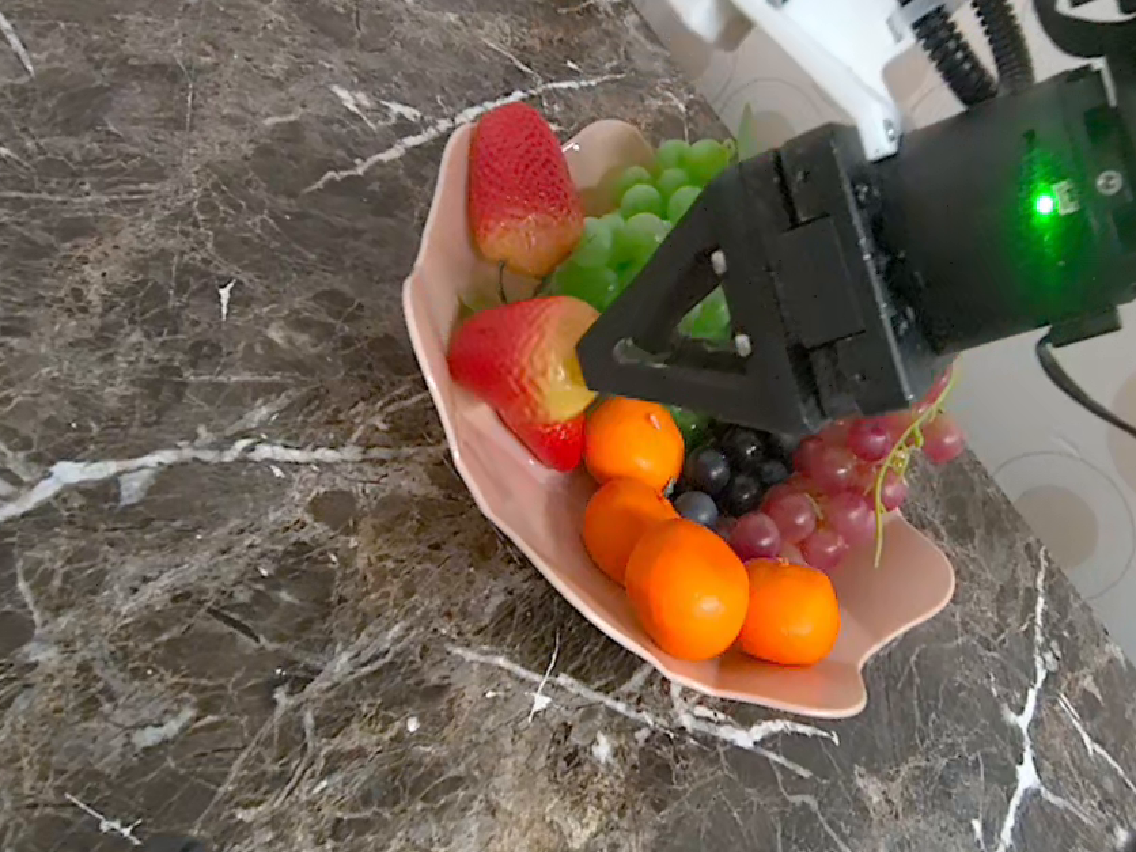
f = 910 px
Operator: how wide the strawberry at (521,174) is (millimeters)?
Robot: 38 mm
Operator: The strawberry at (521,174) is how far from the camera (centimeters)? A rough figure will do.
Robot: 33 cm
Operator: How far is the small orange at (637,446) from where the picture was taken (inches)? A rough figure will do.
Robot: 14 in
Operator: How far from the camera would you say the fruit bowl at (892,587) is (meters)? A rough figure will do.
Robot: 0.36 m
